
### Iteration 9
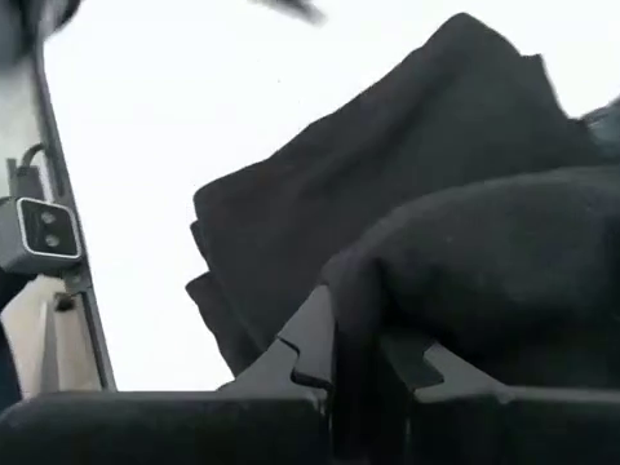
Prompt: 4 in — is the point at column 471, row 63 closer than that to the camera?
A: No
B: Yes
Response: A

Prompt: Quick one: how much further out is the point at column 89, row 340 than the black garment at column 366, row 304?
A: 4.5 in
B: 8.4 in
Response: B

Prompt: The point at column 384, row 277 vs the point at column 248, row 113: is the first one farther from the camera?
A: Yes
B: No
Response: B


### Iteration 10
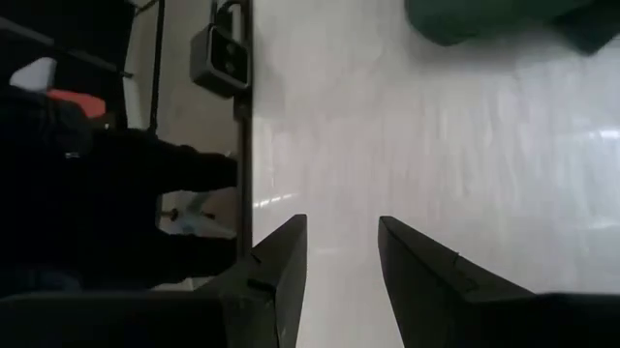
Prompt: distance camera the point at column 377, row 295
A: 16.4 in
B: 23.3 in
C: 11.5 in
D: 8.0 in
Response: D

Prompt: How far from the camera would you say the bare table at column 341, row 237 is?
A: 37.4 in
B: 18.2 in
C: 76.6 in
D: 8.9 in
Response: D

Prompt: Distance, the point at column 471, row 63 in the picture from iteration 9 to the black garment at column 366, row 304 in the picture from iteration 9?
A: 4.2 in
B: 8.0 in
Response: B

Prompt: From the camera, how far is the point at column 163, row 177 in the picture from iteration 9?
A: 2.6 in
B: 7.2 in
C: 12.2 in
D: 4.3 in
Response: C

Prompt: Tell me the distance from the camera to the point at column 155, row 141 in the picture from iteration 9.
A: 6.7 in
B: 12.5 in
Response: B

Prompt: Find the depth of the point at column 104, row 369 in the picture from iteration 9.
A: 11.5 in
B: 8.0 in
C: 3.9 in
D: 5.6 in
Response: A

